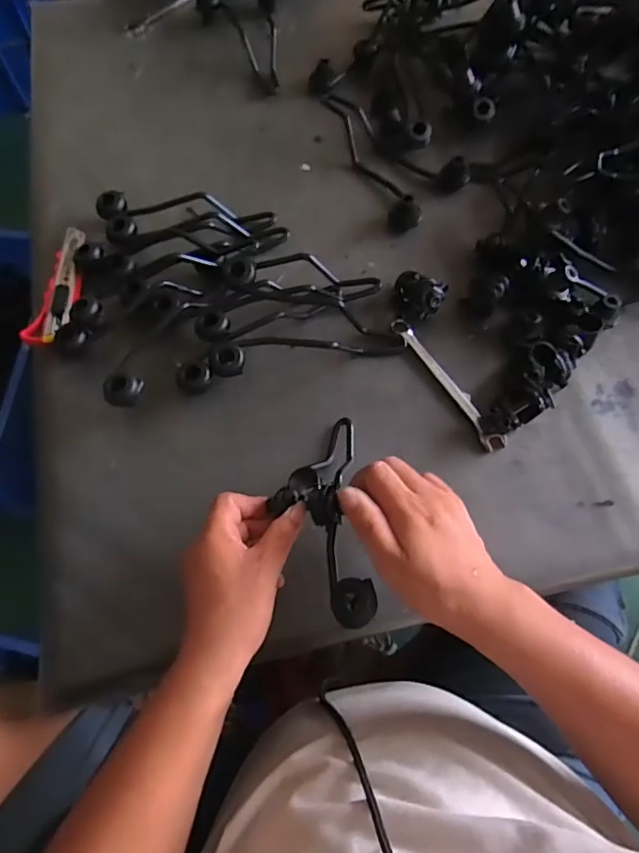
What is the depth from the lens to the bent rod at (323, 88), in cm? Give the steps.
Opposite edges: (317, 63), (410, 229)
Real size across the line of sight: about 22.9 cm
Apparent size = sqrt((410 - 317)^2 + (229 - 63)^2) = 190 px
Focal length: about 510 px
Distance = focal length * real size / apparent size = 510 * 22.9 / 190 = 61.5 cm
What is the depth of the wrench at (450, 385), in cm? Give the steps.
Opposite edges: (392, 322), (499, 449)
Real size across the line of sight: about 16.8 cm
Apparent size = sqrt((499 - 392)^2 + (449 - 322)^2) = 166 px
Distance = focal length * real size / apparent size = 510 * 16.8 / 166 = 51.6 cm
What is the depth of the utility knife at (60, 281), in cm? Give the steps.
Opposite edges: (85, 234), (35, 345)
Real size across the line of sight: about 13.1 cm
Apparent size = sqrt((85 - 35)^2 + (345 - 234)^2) = 122 px
Distance = focal length * real size / apparent size = 510 * 13.1 / 122 = 54.8 cm
